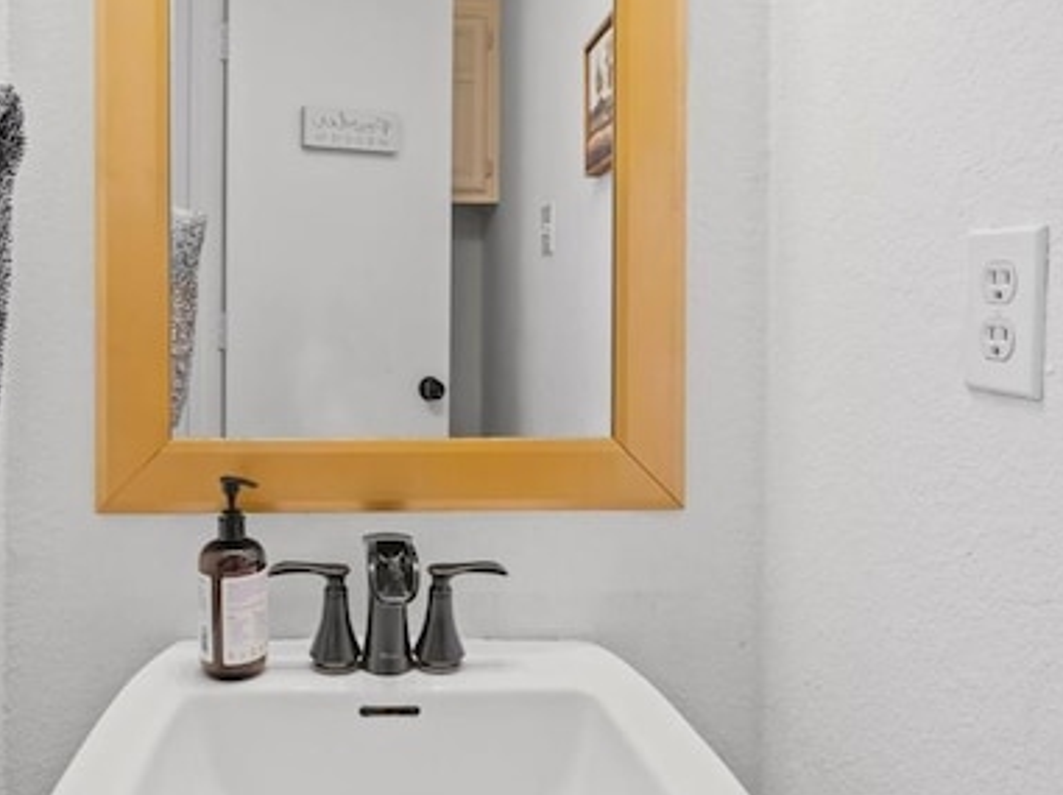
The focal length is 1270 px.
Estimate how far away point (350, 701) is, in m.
1.19
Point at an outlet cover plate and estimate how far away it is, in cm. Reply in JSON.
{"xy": [1005, 311], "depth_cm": 90.6}
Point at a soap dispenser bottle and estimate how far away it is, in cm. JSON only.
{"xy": [232, 592], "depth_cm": 117.8}
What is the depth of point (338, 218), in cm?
131.6
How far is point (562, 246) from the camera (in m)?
1.32
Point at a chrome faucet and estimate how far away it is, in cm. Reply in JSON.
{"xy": [389, 601], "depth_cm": 121.3}
